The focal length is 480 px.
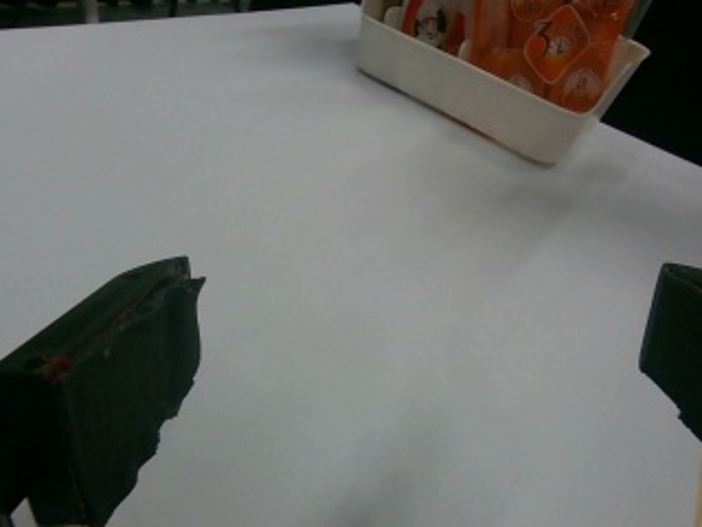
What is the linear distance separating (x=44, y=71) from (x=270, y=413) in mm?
290

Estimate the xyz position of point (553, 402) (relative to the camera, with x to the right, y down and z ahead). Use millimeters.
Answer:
(90, 62, 205)

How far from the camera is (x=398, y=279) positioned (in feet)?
0.800

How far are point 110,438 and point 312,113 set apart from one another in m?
0.330

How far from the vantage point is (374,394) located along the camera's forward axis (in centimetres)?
19.0

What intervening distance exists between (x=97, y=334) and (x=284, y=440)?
117 millimetres

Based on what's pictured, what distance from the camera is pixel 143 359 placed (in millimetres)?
71

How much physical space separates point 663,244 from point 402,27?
10.87 inches

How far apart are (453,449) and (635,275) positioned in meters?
0.198

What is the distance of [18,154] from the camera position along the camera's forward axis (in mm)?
253

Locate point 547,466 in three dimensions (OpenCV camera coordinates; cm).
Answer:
(7.7, 7.9, 18.1)

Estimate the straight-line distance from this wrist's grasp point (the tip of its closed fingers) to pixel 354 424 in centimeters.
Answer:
8.5

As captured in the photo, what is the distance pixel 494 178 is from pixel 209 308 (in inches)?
9.41

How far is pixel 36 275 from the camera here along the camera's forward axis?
7.80 inches

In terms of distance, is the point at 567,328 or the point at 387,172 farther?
the point at 387,172

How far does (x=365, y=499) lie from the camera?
15.8 centimetres

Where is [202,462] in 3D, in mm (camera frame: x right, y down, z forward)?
(-48, 64, 156)

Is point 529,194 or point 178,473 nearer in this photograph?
point 178,473

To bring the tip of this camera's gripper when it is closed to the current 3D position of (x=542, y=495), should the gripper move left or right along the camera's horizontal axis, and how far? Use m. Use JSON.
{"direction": "right", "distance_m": 0.056}

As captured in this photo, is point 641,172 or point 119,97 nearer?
point 119,97

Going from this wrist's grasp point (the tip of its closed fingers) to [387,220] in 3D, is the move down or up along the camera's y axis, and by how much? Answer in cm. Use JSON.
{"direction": "up", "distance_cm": 3.3}

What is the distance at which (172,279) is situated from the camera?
0.256 ft

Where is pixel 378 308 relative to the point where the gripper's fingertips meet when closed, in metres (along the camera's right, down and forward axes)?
(-0.002, 0.014, 0.113)

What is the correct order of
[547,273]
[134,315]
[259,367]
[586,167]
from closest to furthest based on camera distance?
[134,315]
[259,367]
[547,273]
[586,167]

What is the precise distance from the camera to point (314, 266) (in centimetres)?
23.8

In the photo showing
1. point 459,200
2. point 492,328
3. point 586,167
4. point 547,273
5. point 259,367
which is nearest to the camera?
point 259,367

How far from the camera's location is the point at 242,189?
272mm
